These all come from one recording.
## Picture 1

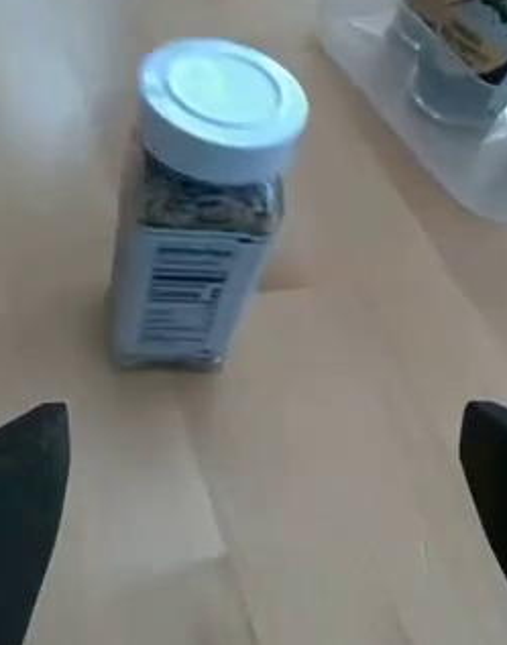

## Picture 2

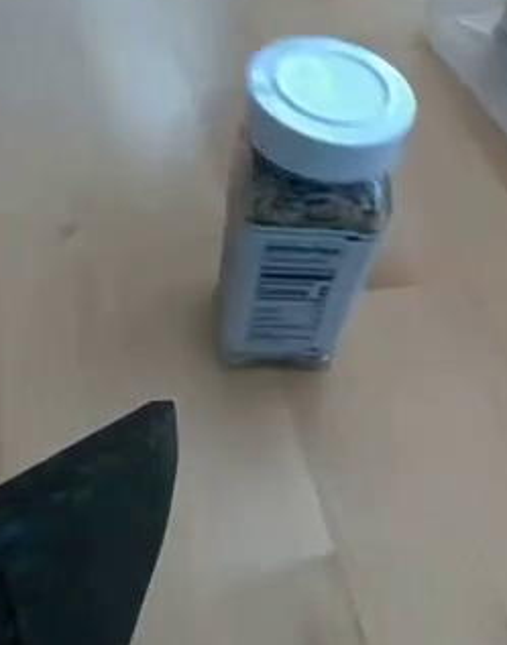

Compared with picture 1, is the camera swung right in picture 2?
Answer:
No
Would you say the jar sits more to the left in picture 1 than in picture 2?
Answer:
Yes
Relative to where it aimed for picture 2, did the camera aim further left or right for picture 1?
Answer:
Right
